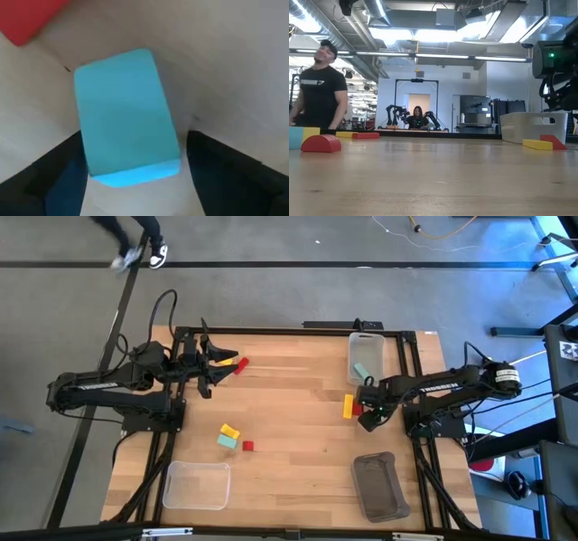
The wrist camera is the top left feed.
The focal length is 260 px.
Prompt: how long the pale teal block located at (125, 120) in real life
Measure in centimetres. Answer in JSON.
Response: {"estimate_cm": 4.8}

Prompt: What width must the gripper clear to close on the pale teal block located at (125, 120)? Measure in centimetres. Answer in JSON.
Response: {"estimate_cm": 3.0}

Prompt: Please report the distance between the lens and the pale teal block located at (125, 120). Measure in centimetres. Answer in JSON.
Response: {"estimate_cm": 8.6}

